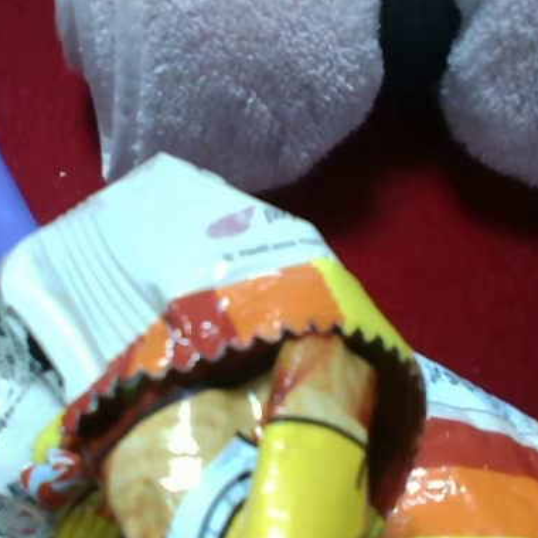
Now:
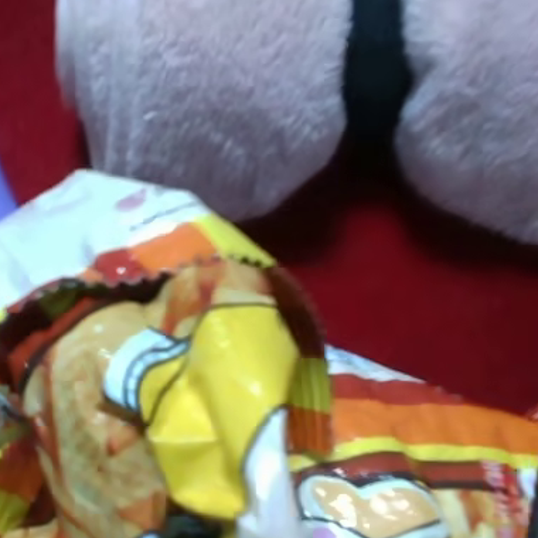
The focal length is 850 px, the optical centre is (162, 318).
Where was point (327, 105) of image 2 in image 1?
[362, 51]
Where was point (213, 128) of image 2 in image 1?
[232, 80]
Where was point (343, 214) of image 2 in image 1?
[380, 178]
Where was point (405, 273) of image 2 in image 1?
[451, 243]
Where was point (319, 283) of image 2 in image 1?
[354, 256]
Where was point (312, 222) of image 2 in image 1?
[345, 189]
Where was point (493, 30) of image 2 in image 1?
out of view
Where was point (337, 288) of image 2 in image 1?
[375, 261]
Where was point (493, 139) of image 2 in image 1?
out of view
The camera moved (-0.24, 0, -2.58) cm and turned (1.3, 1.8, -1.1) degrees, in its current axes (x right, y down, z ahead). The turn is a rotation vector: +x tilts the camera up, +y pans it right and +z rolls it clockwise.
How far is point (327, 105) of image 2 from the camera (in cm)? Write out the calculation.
Same point in image 1: (362, 51)
Lens distortion: small
Corrected for the turn = (362, 51) rotated by (-1.3, -1.8, 1.1) degrees = (338, 77)
Shift in y = 77 − 105 = -28 px
Pixels from centre = 77 − 318 = -241 px
Depth = (focal length × move down − pixels from centre × move ahead) / shift = (850 × 0 − (-241) × (-2.58)) / (-28) = (0 − 621.78) / (-28) = -621.78 / (-28) = 22.2 cm
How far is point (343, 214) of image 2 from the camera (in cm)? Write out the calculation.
Same point in image 1: (380, 178)
Lens distortion: small
Corrected for the turn = (380, 178) rotated by (-1.3, -1.8, 1.1) degrees = (353, 203)
Shift in y = 203 − 214 = -11 px
Pixels from centre = 203 − 318 = -115 px
Depth = (focal length × move down − pixels from centre × move ahead) / shift = (850 × 0 − (-115) × (-2.58)) / (-11) = (0 − 296.7) / (-11) = -296.7 / (-11) = 27.0 cm
